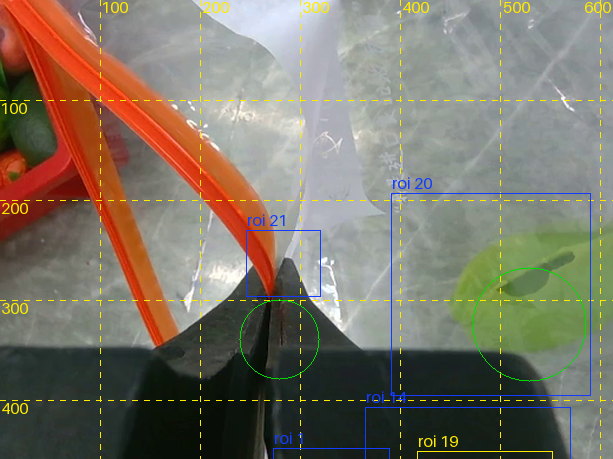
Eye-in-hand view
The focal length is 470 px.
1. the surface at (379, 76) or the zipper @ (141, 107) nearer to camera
The zipper @ (141, 107)
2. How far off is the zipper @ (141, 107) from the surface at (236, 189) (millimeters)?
28 mm
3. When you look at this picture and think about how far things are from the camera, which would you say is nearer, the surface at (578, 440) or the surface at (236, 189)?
The surface at (236, 189)
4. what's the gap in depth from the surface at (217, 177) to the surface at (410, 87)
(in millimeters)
186 mm
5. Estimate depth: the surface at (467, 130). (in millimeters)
281 mm
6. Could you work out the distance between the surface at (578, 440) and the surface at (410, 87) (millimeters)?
227 mm
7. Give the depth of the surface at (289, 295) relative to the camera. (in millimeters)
109 mm
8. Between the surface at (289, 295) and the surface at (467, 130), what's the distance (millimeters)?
213 mm
